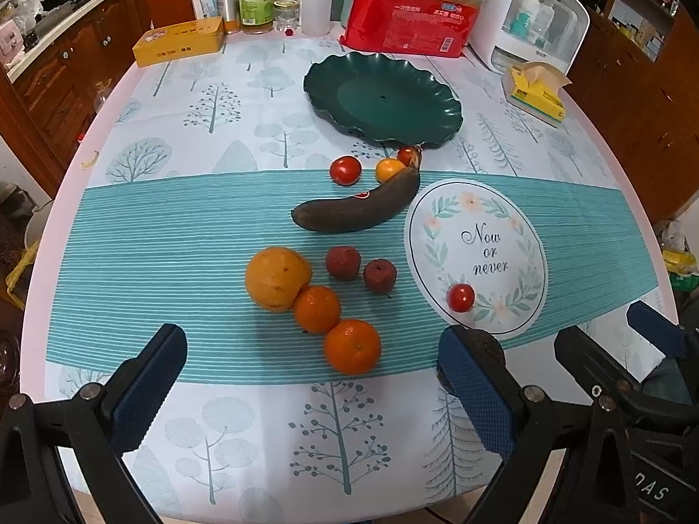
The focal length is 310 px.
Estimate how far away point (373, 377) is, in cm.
23.9
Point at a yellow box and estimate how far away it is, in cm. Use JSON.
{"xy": [196, 37], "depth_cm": 45.4}
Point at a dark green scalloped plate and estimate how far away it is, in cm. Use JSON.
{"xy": [375, 95], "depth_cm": 41.6}
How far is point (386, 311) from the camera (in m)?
0.267
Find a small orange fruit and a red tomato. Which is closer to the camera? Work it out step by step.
Small orange fruit: pixel (317, 307), depth ≈ 23.4 cm
Red tomato: pixel (345, 170), depth ≈ 31.6 cm
Comparison: 23.4 < 31.6
Closer: small orange fruit
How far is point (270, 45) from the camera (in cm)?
50.4
